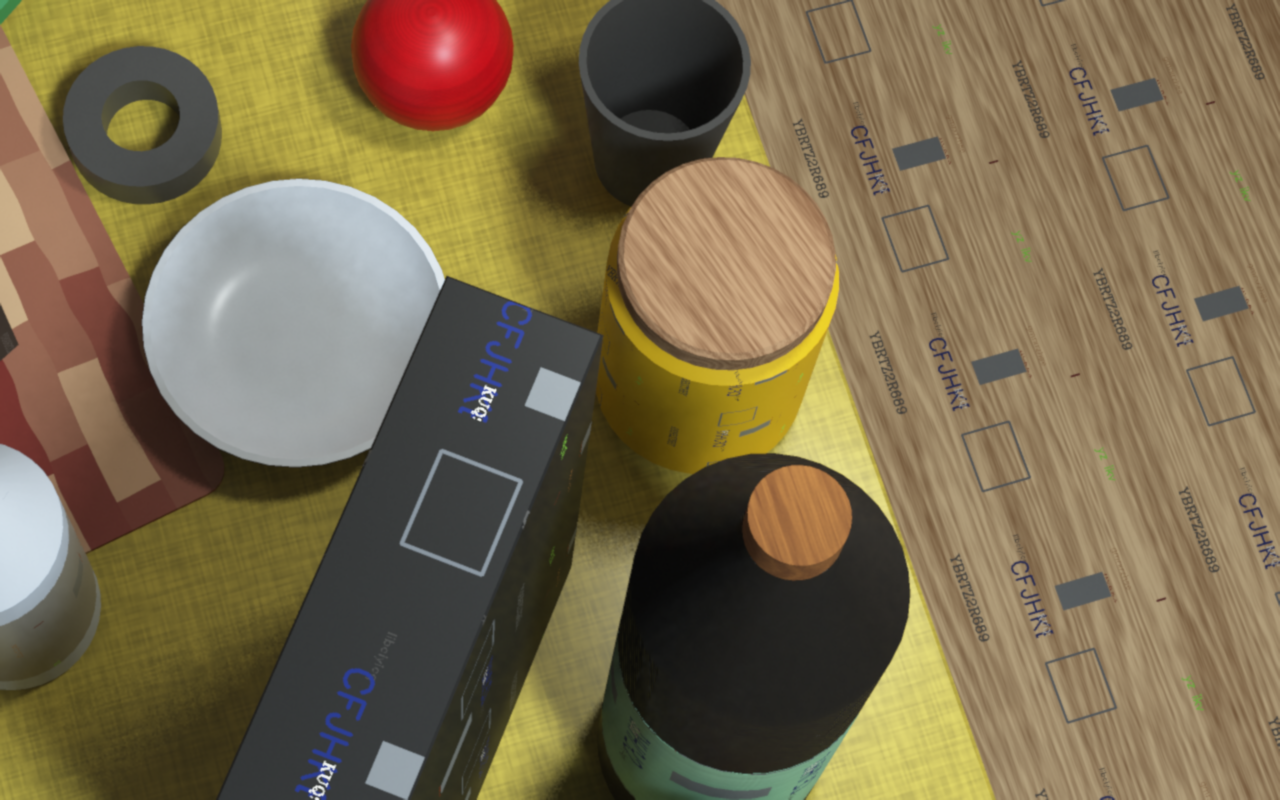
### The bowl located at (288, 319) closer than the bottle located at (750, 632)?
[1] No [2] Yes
1

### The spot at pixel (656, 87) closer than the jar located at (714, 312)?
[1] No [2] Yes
1

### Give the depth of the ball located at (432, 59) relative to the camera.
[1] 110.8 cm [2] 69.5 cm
1

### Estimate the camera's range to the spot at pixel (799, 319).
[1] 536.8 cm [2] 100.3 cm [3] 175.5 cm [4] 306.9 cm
2

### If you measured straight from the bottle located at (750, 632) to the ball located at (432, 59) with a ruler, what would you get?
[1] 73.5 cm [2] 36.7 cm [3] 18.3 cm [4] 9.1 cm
2

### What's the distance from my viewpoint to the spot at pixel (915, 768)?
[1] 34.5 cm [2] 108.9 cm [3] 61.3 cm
2

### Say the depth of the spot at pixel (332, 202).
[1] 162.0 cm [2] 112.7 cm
2

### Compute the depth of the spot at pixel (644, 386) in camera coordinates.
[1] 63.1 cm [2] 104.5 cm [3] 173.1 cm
2

